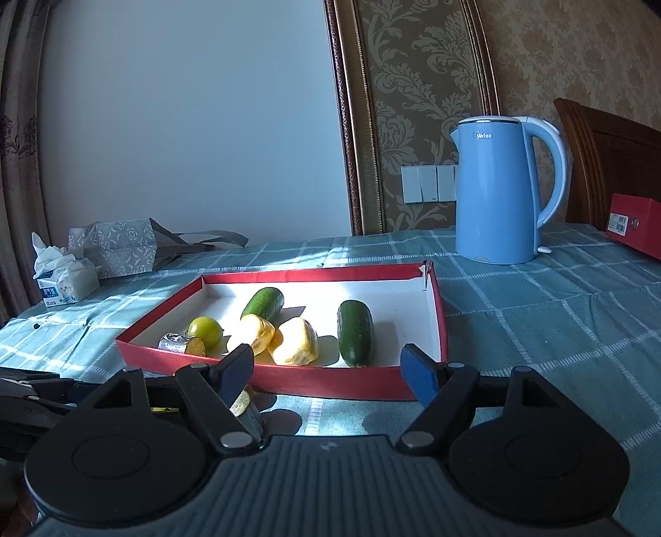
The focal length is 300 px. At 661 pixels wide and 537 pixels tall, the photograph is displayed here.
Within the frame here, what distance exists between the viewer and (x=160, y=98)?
730 mm

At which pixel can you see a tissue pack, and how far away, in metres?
(62, 281), 0.458 metres

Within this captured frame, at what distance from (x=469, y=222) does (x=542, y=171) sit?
1.566 feet

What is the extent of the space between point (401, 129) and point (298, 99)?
272mm

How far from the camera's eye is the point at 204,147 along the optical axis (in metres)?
0.769

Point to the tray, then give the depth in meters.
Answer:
(331, 382), 0.205 meters

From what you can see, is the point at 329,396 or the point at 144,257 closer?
the point at 329,396

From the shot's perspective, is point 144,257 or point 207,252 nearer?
point 144,257

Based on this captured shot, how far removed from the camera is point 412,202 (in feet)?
2.343

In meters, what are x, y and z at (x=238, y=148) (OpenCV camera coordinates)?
(-0.240, -0.340, 0.760)

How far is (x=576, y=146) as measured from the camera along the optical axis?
57.7 centimetres

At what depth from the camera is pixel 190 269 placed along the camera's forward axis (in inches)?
23.11

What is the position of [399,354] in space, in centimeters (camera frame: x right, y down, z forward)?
(6.2, 6.8, 25.7)

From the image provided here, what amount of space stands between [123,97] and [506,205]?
1110 mm

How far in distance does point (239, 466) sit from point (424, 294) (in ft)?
1.069

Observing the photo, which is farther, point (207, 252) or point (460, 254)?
point (207, 252)

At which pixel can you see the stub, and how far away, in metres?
(247, 407), 0.175 metres

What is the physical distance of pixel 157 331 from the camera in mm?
324

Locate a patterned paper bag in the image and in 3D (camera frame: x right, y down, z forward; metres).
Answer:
[118,247], at (-0.467, -0.063, 0.575)

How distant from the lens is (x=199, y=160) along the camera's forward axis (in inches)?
30.74

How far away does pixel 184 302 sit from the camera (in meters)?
0.381
